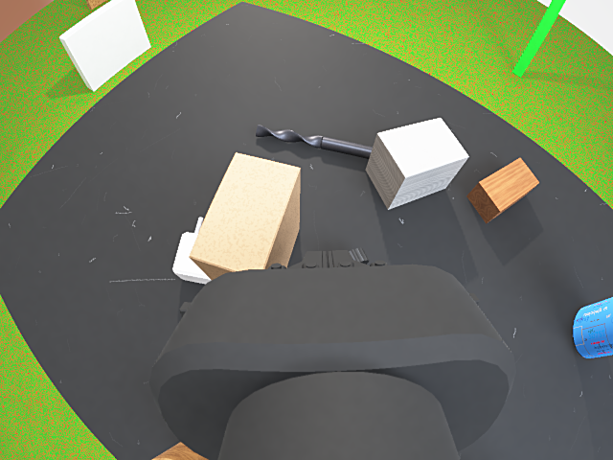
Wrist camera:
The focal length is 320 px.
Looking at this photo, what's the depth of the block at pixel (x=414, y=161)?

22.3cm

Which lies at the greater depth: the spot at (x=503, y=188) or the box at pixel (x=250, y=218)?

The spot at (x=503, y=188)

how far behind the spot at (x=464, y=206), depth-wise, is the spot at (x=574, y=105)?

130.4cm

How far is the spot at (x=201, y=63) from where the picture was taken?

34.1cm

